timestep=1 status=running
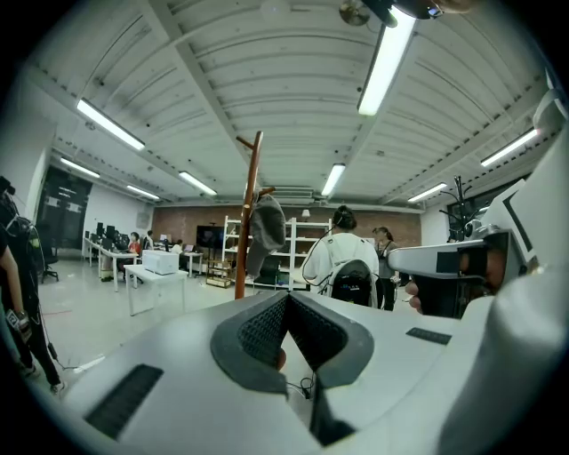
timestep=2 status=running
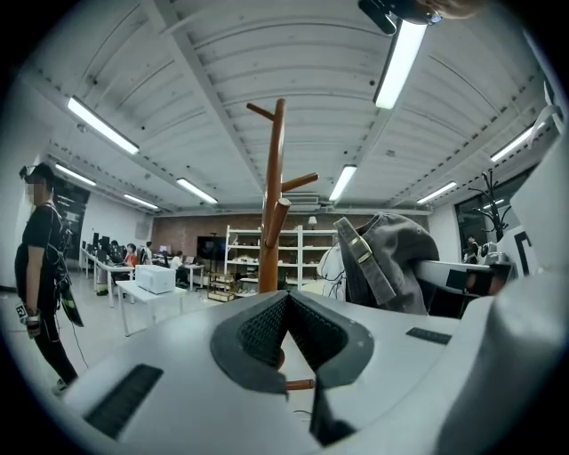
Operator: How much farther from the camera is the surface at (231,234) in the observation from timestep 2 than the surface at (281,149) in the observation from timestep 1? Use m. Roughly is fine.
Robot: 1.4
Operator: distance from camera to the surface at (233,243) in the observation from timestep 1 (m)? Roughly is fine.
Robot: 3.7
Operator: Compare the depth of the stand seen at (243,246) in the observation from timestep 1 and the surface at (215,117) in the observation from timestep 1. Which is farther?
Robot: surface at (215,117) in the observation from timestep 1
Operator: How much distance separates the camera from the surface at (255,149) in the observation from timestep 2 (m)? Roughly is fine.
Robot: 1.9
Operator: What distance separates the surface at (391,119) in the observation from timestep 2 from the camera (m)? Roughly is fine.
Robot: 1.0
